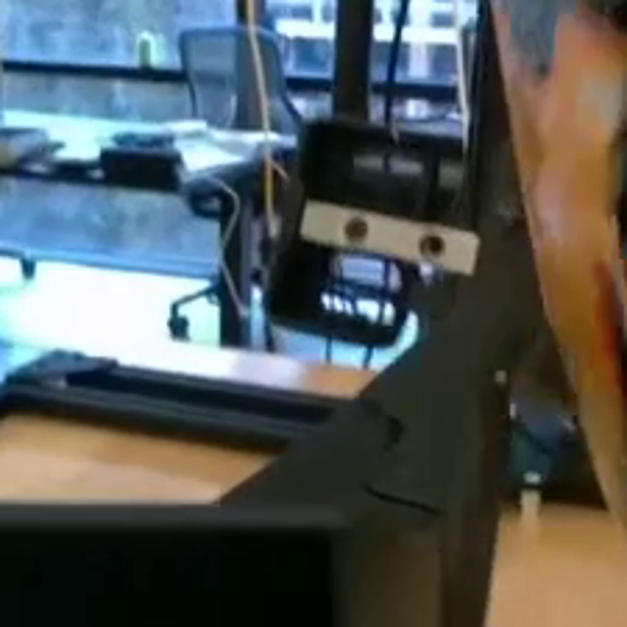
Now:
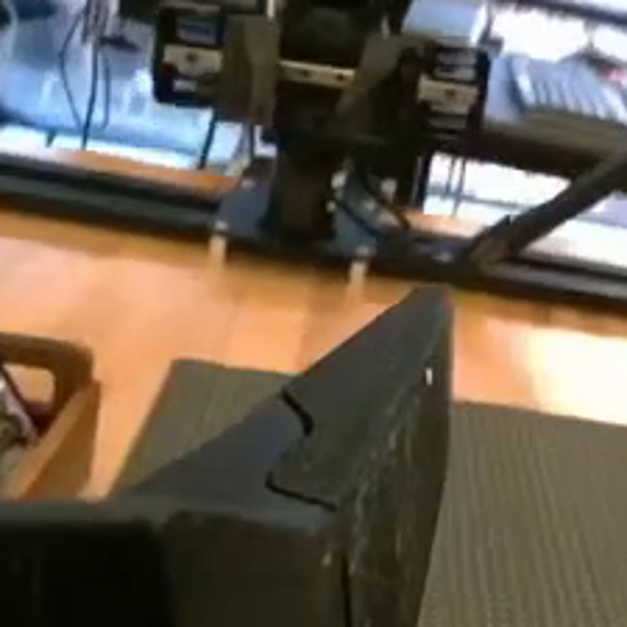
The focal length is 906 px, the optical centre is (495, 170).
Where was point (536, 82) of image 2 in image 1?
out of view
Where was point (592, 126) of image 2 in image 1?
out of view
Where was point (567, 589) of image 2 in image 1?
out of view
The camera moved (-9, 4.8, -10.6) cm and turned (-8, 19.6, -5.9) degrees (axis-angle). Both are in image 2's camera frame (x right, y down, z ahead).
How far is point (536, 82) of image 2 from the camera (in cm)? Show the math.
Same point in image 1: out of view, so can't triangulate
Estimated depth ≈ 129.7 cm
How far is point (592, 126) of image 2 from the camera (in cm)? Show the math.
Same point in image 1: out of view, so can't triangulate
Estimated depth ≈ 112.9 cm
